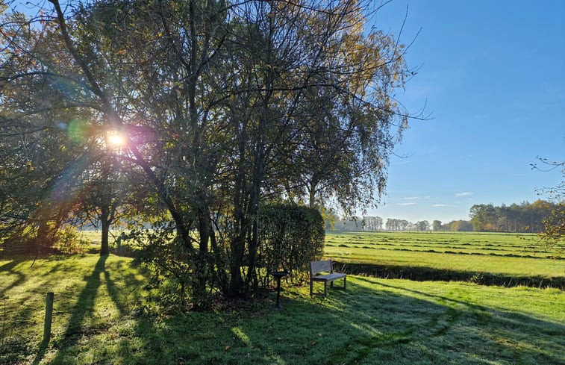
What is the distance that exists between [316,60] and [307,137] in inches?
80.0

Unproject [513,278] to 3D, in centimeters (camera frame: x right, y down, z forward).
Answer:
(1286, 531, 1712)

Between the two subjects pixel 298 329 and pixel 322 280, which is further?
pixel 322 280

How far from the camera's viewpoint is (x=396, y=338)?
16.8 feet

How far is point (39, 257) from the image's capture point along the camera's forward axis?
1530cm

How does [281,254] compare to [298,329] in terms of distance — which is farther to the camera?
[281,254]

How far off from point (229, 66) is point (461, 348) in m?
6.13

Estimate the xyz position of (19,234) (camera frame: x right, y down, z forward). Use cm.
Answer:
(-410, 80, 480)

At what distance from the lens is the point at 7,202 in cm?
442

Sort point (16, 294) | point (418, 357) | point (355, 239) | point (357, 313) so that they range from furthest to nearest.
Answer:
point (355, 239)
point (16, 294)
point (357, 313)
point (418, 357)

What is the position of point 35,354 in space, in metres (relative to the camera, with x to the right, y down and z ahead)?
(-3.40, 2.36, 4.24)

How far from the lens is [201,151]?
5.22 meters

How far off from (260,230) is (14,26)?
5.86 meters

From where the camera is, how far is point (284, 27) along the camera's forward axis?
19.8ft

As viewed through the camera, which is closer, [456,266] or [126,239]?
[126,239]

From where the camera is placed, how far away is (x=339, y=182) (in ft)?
26.9

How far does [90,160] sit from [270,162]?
3.44 meters

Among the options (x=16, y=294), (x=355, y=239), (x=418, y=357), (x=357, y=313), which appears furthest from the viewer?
(x=355, y=239)

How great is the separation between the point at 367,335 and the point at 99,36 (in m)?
6.42

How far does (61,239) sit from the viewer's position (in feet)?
23.6

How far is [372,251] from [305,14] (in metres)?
29.9

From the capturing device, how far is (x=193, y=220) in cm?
592

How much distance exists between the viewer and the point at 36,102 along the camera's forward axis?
4.65m
